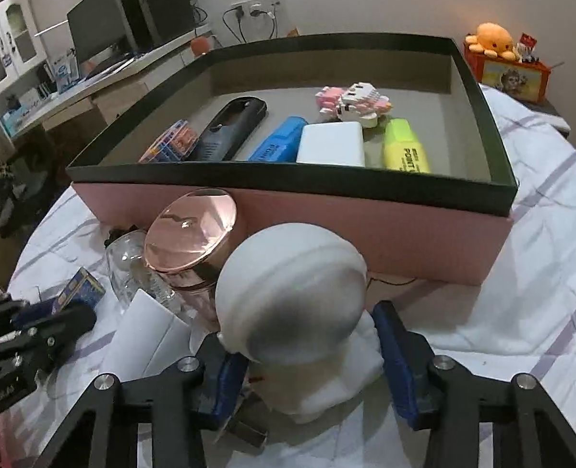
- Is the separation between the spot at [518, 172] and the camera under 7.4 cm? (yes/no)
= no
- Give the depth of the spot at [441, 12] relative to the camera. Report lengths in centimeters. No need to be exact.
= 80
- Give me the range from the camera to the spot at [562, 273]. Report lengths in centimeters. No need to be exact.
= 10
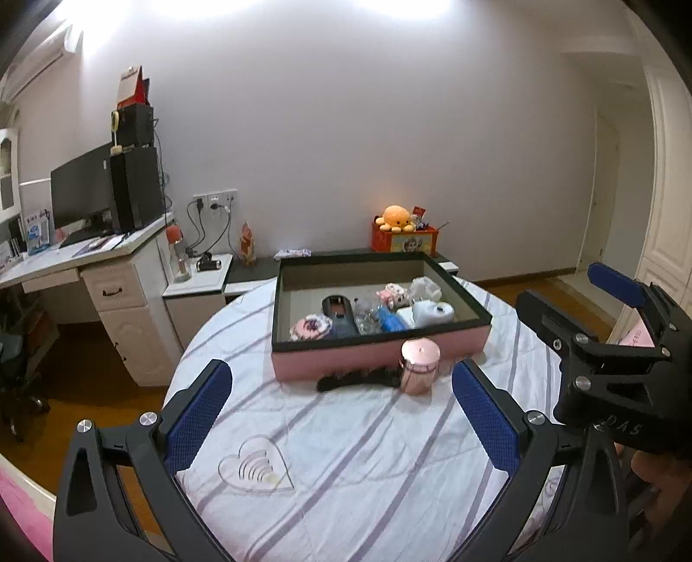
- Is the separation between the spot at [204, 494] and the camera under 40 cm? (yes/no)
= yes
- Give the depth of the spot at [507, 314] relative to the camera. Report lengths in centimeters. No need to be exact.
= 40
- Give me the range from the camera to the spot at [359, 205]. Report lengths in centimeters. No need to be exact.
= 143
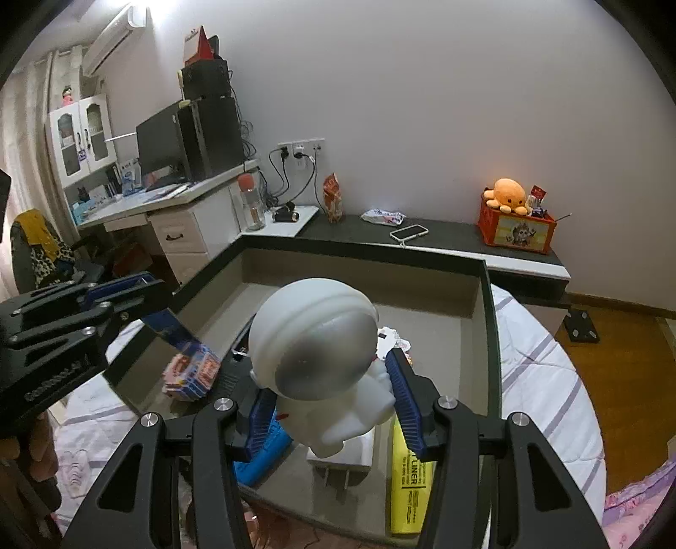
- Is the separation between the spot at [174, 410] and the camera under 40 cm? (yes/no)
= yes
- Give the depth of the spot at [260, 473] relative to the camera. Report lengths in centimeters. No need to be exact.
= 13
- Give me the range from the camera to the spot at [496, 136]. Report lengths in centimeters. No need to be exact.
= 81
